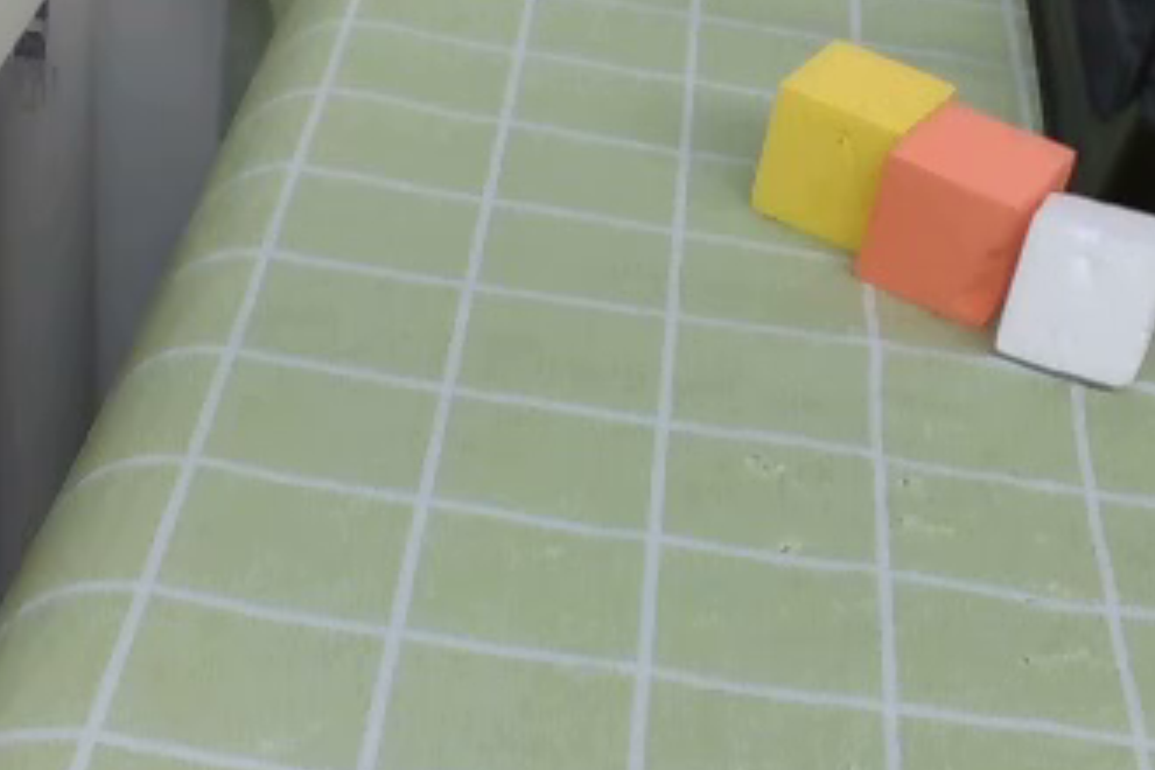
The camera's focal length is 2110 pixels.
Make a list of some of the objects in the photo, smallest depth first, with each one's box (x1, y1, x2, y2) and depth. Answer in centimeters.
orange cube: [854, 105, 1074, 329]; 49.7 cm
yellow cube: [752, 42, 956, 248]; 51.7 cm

